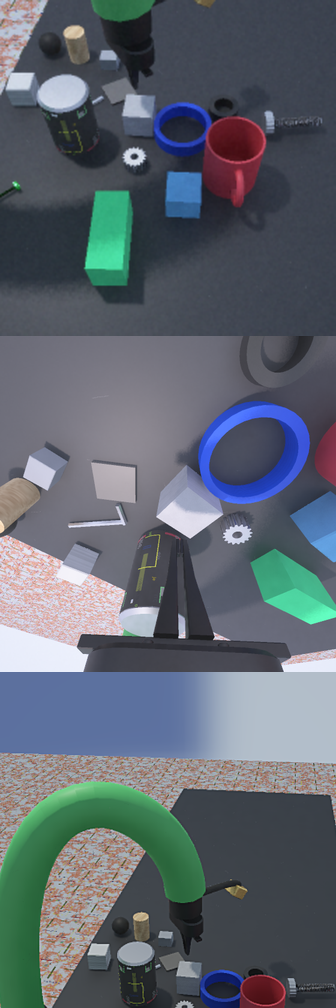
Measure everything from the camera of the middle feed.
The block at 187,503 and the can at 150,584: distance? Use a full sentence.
Between the block at 187,503 and the can at 150,584, the distance is 9.4cm.

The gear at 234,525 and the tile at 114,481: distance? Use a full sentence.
Between the gear at 234,525 and the tile at 114,481, the distance is 15.1cm.

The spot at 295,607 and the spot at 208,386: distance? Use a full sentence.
Between the spot at 295,607 and the spot at 208,386, the distance is 29.2cm.

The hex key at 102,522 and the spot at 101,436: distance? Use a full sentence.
Between the hex key at 102,522 and the spot at 101,436, the distance is 11.8cm.

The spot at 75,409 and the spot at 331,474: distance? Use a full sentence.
Between the spot at 75,409 and the spot at 331,474, the distance is 24.4cm.

